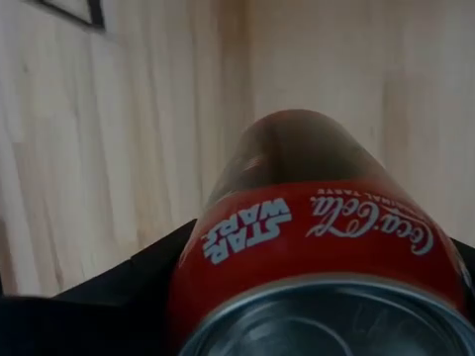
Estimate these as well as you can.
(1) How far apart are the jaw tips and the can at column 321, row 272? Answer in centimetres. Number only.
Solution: 5.3
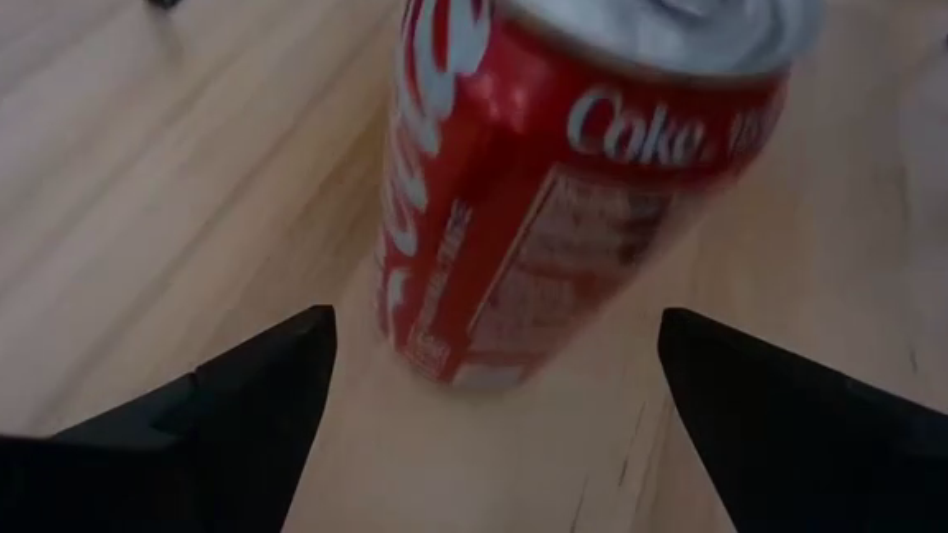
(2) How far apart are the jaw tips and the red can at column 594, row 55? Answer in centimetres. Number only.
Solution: 6.1
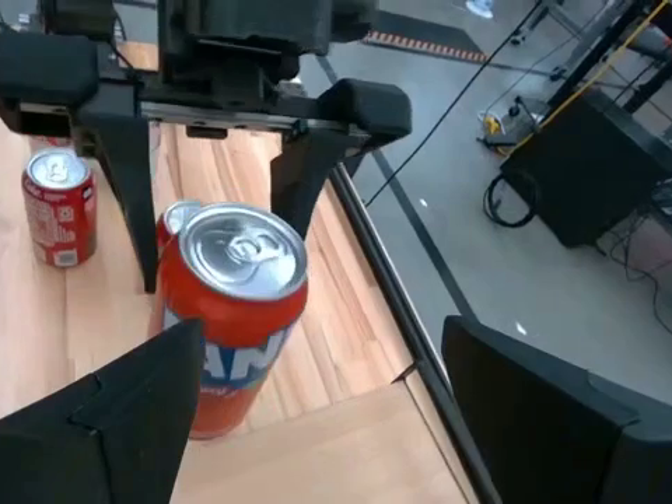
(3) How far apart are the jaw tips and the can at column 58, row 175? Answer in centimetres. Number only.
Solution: 38.6
